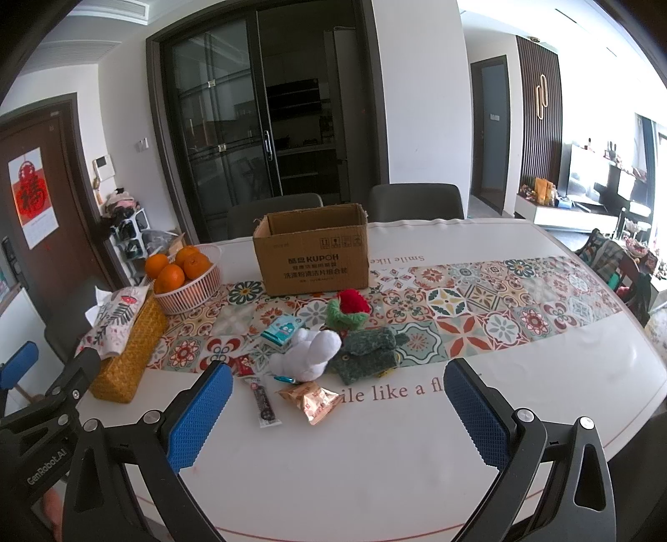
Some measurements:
camera-to-open cardboard box at 313,254 distance (m): 0.512
the woven tissue box at 129,352 ↔ the dark sachet at 265,405 distance (m): 0.313
distance the white plush toy at 307,352 to the open cardboard box at 313,254 (m): 0.229
farther of the snack bag at 311,400 and the teal packet at 282,332: teal packet
the dark sachet at 265,405 distance to camera (m): 0.344
